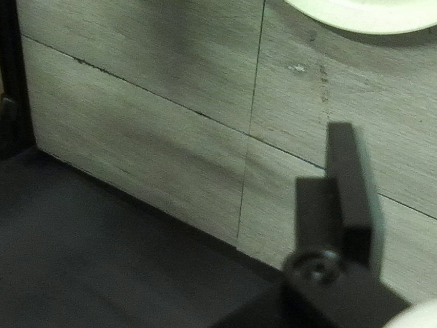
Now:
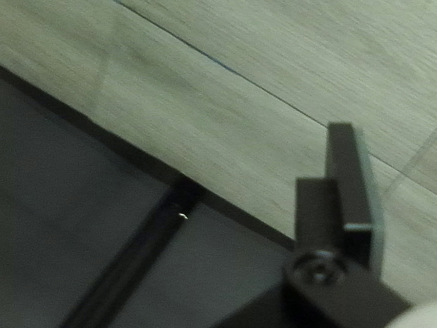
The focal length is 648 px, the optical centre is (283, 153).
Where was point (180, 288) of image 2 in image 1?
out of view
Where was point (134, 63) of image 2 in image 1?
[267, 189]
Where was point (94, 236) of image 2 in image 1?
out of view
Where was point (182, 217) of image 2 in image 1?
out of view
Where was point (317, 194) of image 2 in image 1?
on the gripper
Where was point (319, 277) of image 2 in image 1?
on the gripper
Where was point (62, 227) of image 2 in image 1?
out of view
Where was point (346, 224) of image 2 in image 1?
on the gripper
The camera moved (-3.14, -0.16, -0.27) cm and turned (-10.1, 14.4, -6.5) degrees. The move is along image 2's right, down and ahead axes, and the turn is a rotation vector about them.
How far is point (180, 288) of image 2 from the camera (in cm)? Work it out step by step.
Same point in image 1: out of view, so can't triangulate
Estimated depth ≈ 70.5 cm
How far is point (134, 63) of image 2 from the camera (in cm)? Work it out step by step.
Same point in image 1: (267, 189)
Lens distortion: small
Without the rotation = (267, 189) rotated by (10.1, -14.4, 6.5) degrees = (101, 61)
Shift in x = 101 − 134 = -33 px
Pixels from centre = 101 − 283 = -182 px
Depth = (focal length × move right − pixels from centre × move ahead) / shift = (648 × (-3.14) − (-182) × (-0.27)) / (-33) = (-2034.72 − 49.14) / (-33) = -2083.86 / (-33) = 63.1 cm
